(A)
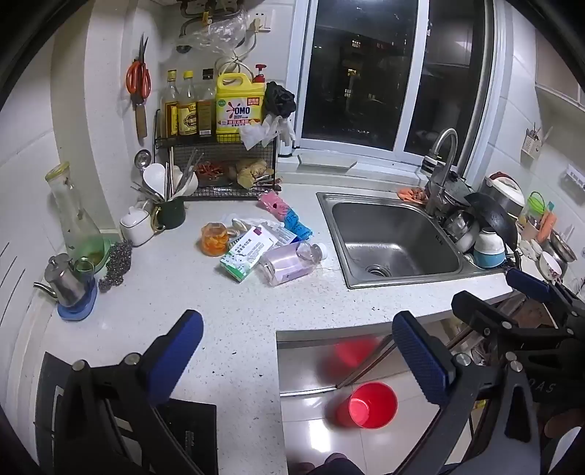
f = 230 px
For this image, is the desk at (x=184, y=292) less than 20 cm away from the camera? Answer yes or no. no
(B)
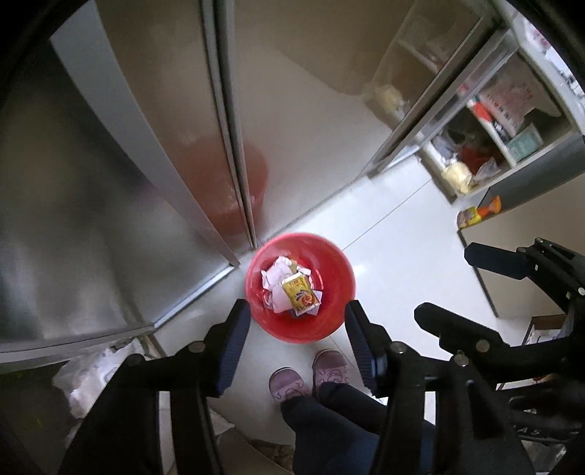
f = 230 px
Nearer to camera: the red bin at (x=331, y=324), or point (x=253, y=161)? point (x=253, y=161)
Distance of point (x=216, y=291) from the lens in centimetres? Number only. 55.7
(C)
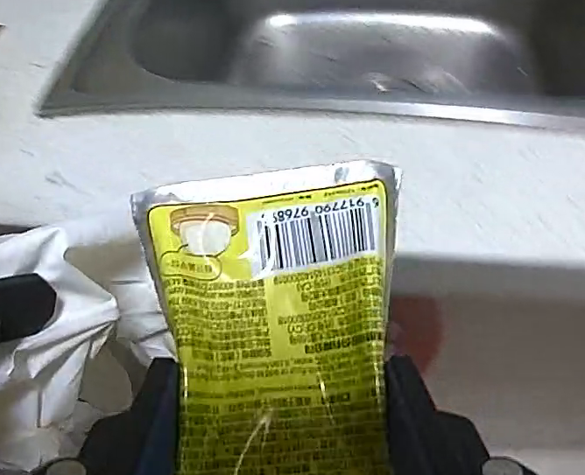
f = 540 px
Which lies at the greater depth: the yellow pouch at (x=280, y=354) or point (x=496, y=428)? point (x=496, y=428)
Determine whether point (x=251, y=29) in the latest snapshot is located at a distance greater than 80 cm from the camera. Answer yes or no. no
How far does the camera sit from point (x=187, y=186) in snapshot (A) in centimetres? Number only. 45.0
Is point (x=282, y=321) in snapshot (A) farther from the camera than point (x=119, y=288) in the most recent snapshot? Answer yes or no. yes
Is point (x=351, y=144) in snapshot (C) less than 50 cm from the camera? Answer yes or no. yes
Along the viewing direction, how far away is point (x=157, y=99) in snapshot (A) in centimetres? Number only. 44.4
